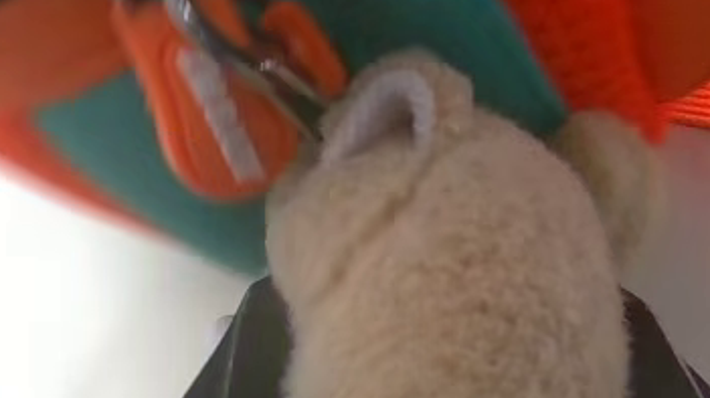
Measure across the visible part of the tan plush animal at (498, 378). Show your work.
Actual size ≈ 2.6 cm
Edges: (284, 382), (627, 377)
Size in the image = √((627 - 284)² + (382 - 377)²) = 343 px
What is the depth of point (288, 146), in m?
0.074
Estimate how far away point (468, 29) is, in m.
0.080
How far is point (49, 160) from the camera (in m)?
0.092
